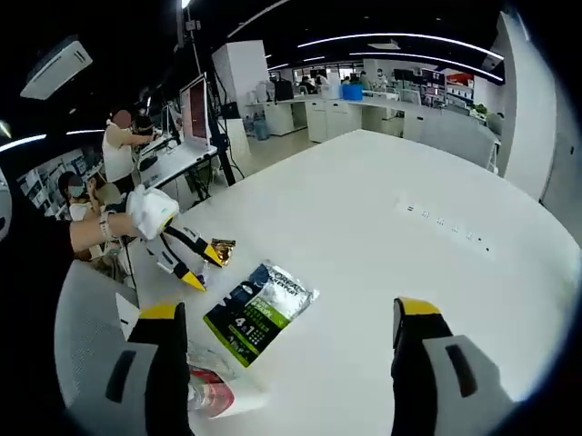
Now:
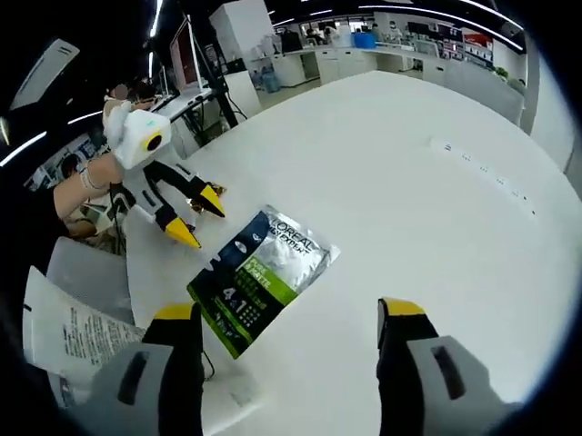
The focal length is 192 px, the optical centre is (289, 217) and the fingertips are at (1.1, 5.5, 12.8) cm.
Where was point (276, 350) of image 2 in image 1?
[277, 359]
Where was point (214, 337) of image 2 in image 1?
[228, 353]
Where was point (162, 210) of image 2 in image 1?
[178, 266]
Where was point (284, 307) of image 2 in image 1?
[281, 330]
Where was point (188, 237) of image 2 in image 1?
[197, 284]
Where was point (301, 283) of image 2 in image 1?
[293, 314]
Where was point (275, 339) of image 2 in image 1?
[276, 352]
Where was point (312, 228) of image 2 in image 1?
[300, 277]
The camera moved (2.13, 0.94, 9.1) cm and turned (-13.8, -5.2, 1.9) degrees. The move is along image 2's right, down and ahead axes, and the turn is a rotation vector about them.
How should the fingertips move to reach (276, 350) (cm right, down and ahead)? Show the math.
In image 1: (277, 359)
Lens distortion: too large to triangulate
Depth by eye ≈ 14.6 cm
Right of the camera ≈ -1.2 cm
Down from the camera ≈ 12.3 cm
From the fingertips = (right, down, depth) - fingertips = (-1.2, 12.3, 14.6) - (1.1, 5.5, 12.8) = (-2.3, 6.8, 1.8) cm
Is that point where the fingertips would close? no
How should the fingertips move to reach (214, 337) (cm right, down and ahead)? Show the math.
In image 1: (228, 353)
Lens distortion: too large to triangulate
Depth by eye ≈ 16.3 cm
Right of the camera ≈ -8.0 cm
Down from the camera ≈ 12.8 cm
From the fingertips = (right, down, depth) - fingertips = (-8.0, 12.8, 16.3) - (1.1, 5.5, 12.8) = (-9.1, 7.3, 3.5) cm
Is that point where the fingertips would close? no
